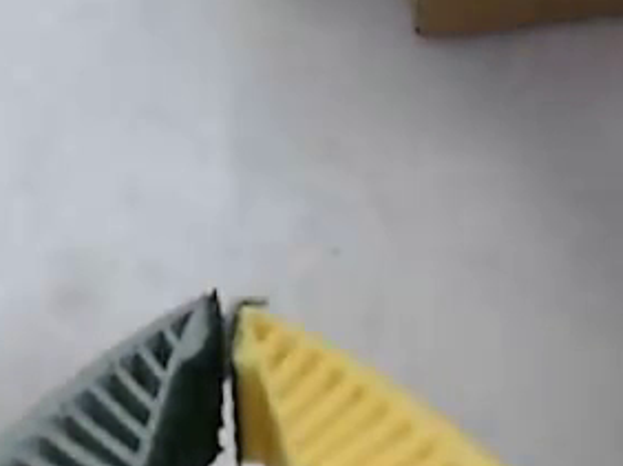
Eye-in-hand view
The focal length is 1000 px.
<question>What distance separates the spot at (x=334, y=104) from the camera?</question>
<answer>approx. 0.211 m</answer>
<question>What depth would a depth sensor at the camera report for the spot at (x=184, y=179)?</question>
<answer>approx. 0.205 m</answer>
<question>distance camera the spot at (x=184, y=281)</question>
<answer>approx. 0.195 m</answer>
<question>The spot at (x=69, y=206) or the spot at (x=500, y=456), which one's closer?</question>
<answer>the spot at (x=500, y=456)</answer>
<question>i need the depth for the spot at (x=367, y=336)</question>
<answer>approx. 0.188 m</answer>
